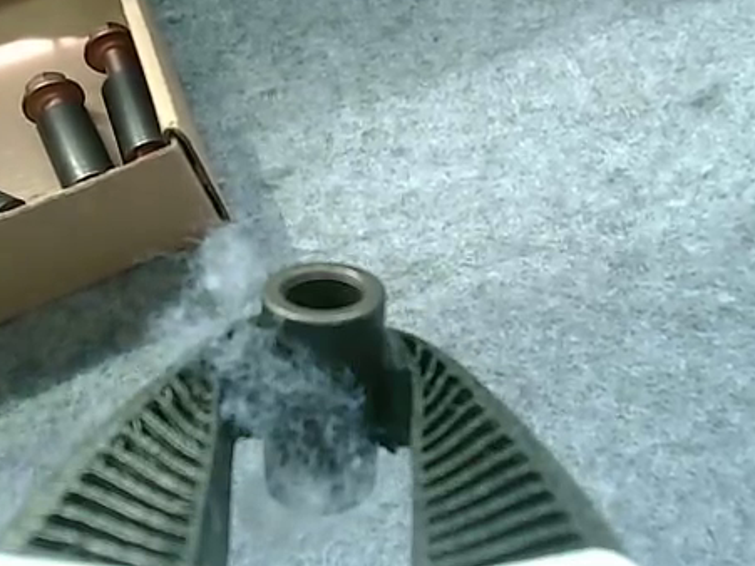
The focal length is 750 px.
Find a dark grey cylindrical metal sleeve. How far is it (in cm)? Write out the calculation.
Pixel: (72, 141)
Endpoints: (45, 151), (96, 130)
Size in pixels = sqrt((96 - 45)^2 + (151 - 130)^2) = 55 px
Actual size: about 1.7 cm
Distance from the camera = focal length * actual size / size in pixels = 750 * 1.7 / 55 = 23.2 cm
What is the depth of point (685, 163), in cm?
23.6
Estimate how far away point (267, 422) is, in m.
0.109
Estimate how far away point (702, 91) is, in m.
0.249
